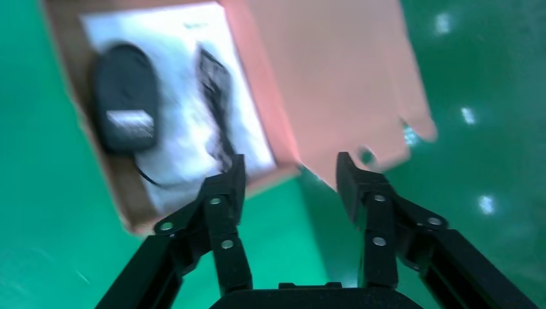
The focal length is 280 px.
How far away from the viewer does the spot at pixel column 244, row 267 sit (cm)? Answer in a sentence.
Answer: It's 8.4 cm away.
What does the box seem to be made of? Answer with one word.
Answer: Cardboard
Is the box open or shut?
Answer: It is open.
Which of these is closer to the viewer: the spot at pixel column 187, row 82 or the spot at pixel column 466, row 185? Answer in a sentence.
Answer: The spot at pixel column 187, row 82 is closer.
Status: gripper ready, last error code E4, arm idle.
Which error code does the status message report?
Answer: Error code E4
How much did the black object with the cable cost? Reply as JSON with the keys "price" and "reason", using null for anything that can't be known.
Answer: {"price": null, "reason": "The photo does not show what it cost."}
